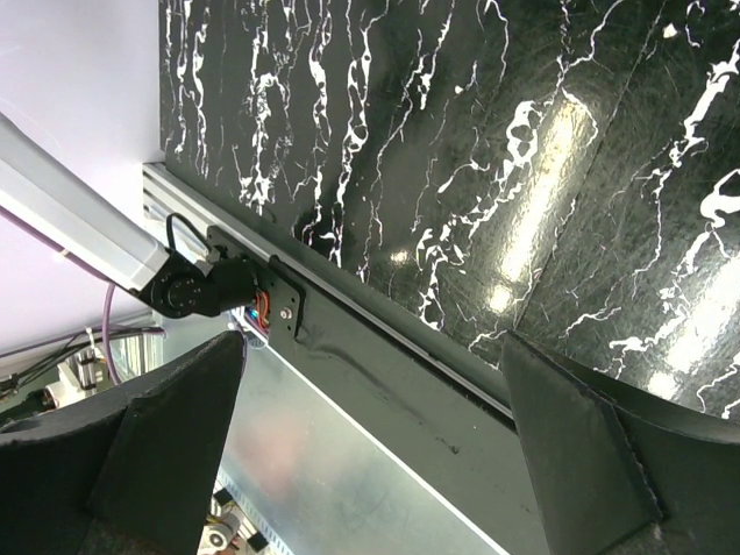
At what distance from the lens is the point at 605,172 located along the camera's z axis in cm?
28.8

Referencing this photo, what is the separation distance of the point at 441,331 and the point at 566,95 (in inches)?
8.28

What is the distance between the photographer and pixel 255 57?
49.1cm

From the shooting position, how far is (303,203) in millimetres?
493

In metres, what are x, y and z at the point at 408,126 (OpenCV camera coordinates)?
(0.033, -0.126, 0.380)

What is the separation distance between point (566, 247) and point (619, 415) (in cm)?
25.8

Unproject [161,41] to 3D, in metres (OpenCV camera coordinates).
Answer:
(-0.280, -0.316, 0.611)

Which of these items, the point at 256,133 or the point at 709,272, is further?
the point at 256,133

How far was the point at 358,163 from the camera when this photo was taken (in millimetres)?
427

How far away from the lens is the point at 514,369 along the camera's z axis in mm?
135

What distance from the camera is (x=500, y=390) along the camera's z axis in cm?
38.4

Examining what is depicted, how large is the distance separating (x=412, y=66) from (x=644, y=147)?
0.605ft

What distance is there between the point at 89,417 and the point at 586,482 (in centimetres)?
9.5

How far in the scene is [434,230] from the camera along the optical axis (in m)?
0.387

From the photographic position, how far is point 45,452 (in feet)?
0.201

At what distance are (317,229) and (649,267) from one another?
0.314 meters

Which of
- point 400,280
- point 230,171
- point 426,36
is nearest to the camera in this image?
point 426,36

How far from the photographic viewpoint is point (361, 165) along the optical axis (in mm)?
425

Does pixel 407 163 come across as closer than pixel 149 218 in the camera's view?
Yes

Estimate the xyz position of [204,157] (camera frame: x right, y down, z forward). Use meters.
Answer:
(-0.220, -0.159, 0.606)

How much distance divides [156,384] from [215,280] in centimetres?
44.9

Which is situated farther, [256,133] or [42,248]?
[42,248]

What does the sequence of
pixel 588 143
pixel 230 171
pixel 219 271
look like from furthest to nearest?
pixel 230 171
pixel 219 271
pixel 588 143
